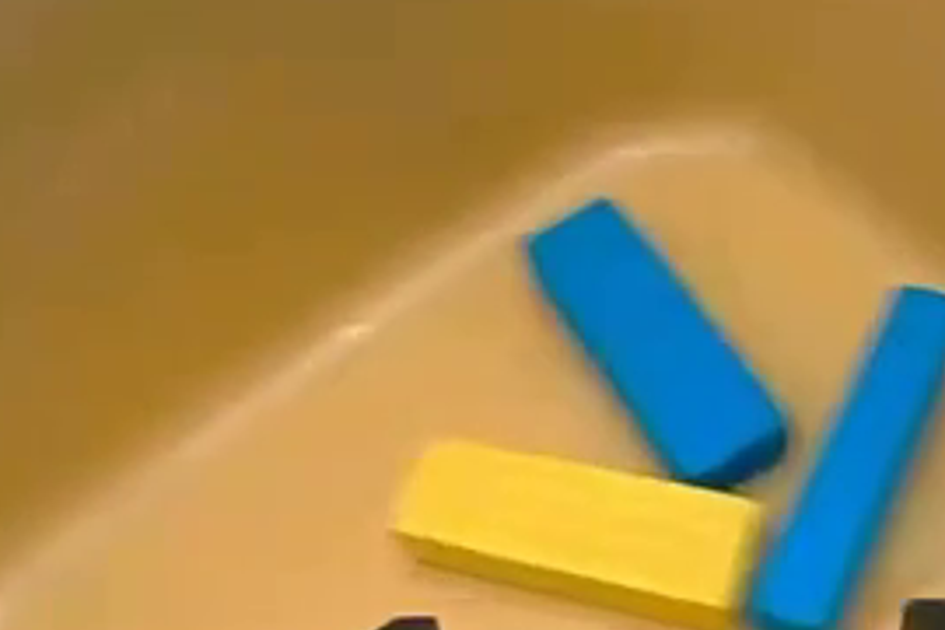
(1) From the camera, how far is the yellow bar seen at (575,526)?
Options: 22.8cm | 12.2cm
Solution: 22.8cm
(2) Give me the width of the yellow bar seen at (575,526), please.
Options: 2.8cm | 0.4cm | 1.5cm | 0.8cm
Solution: 2.8cm
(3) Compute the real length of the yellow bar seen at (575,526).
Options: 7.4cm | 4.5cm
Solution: 7.4cm
